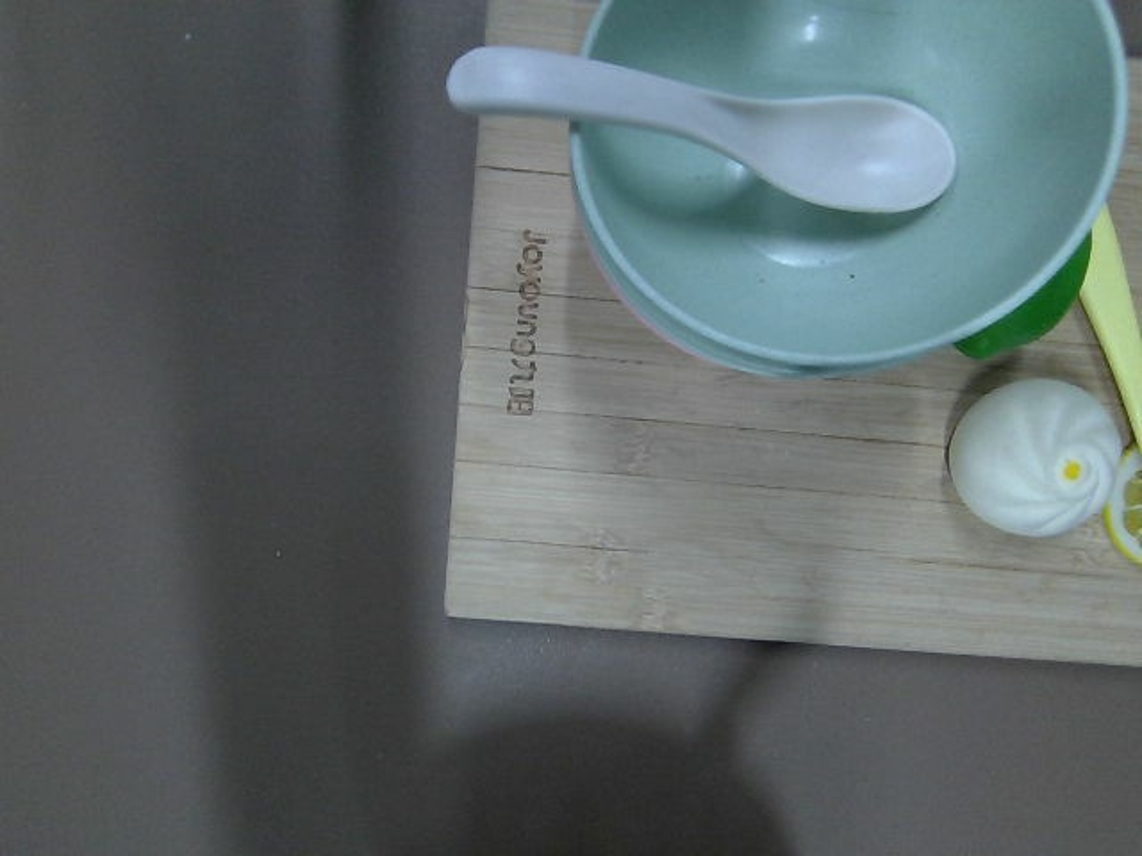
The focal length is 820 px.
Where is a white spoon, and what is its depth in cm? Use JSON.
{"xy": [850, 152], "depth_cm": 24.7}
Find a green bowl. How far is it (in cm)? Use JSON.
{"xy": [768, 277], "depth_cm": 25.8}
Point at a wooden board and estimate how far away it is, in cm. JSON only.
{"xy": [668, 491], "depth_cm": 32.6}
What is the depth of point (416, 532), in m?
0.337
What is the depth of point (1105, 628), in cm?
33.8
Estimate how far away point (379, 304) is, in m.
0.325
